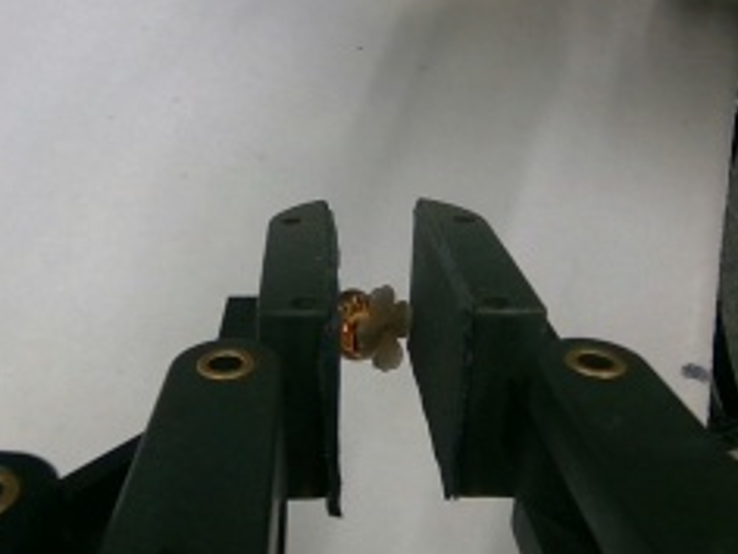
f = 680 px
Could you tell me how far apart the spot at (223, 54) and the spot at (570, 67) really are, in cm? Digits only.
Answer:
11.0
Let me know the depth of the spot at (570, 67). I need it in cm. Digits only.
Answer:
21.7
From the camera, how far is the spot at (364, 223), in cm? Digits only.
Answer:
18.7
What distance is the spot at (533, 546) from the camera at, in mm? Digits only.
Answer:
79
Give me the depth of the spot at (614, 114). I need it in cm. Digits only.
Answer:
20.8
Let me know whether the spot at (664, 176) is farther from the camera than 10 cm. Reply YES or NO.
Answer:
YES
